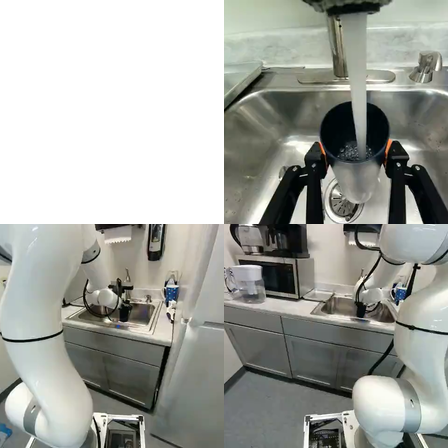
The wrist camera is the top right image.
Work out how far the tall cup at [352, 179] is from the camera's viewpoint. No need to be exact. Tell me briefly.
The estimated depth of the tall cup at [352, 179] from the camera is 4 inches.
Work out how far the drain at [341, 204] is from the camera's viewpoint. No need to be exact. Tell me briefly.
The estimated depth of the drain at [341, 204] from the camera is 12 inches.
Work out how far the tray at [229, 79] is from the camera's viewpoint. No need to be exact. Tell me briefly.
The estimated depth of the tray at [229, 79] from the camera is 16 inches.
Work out how far the soap pump at [425, 68] is from the camera's viewpoint. No need to be exact. Tell me briefly.
The estimated depth of the soap pump at [425, 68] from the camera is 9 inches.
Work out how far the faucet at [338, 51] is from the camera's viewpoint. No need to be exact. Tell me briefly.
The estimated depth of the faucet at [338, 51] from the camera is 9 inches.
Work out how far the sink at [239, 154] is from the camera's viewpoint. No need to be exact. Tell me briefly.
The estimated depth of the sink at [239, 154] from the camera is 12 inches.
